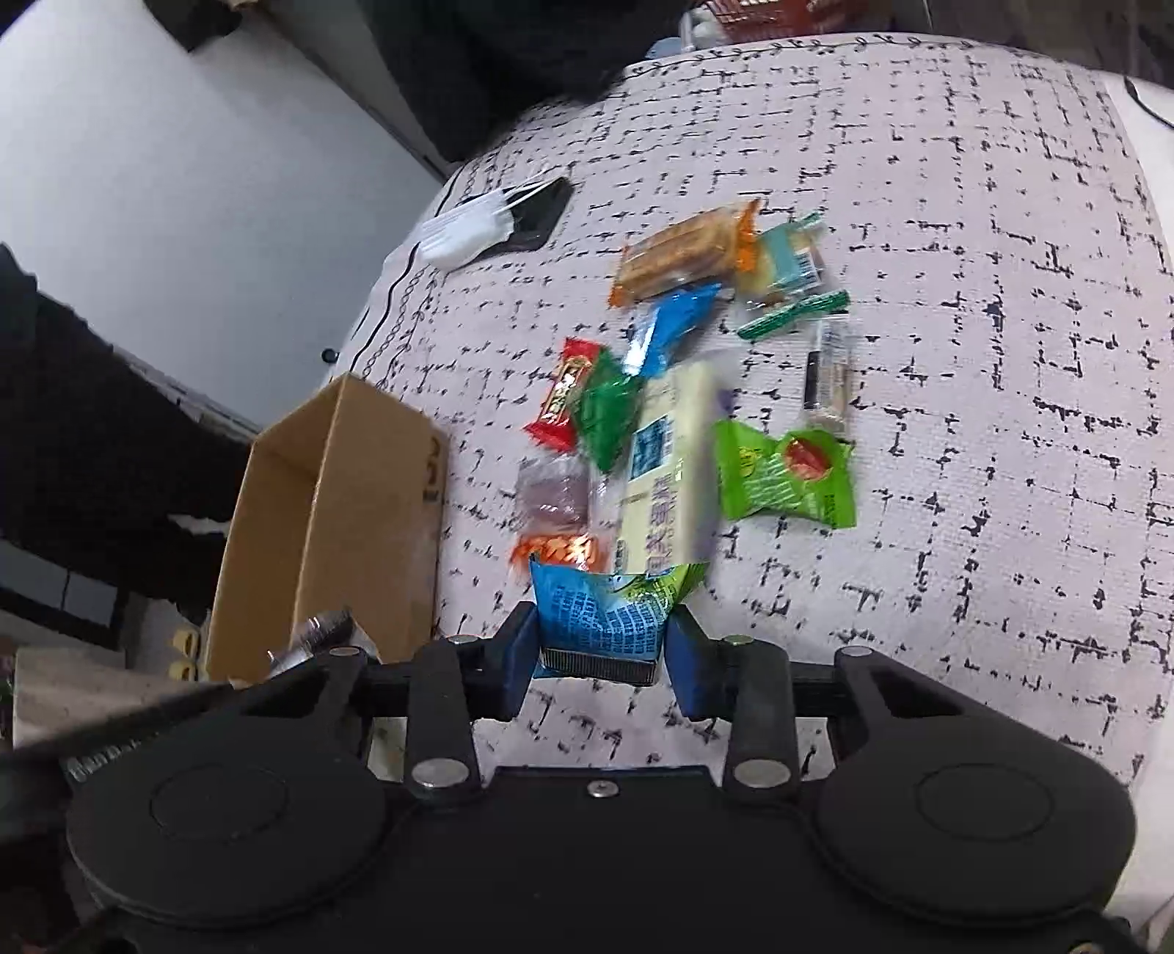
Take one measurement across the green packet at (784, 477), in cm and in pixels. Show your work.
True span ≈ 3.3 cm
Edges: (782, 511), (788, 432)
Apparent span = √((788 - 782)² + (511 - 432)²) = 79 px
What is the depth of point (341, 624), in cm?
15.9
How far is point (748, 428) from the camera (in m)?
0.224
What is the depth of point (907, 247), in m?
0.236
